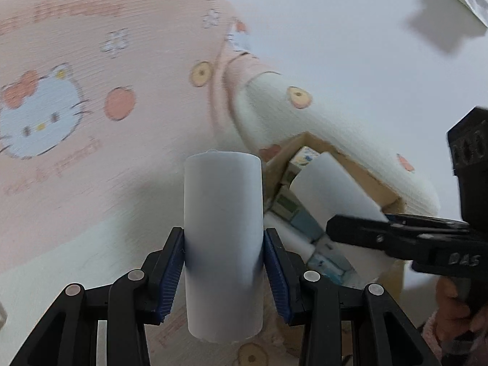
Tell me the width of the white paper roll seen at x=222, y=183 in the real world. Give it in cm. 3.8 centimetres.
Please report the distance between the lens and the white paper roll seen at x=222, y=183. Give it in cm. 10.4 centimetres.
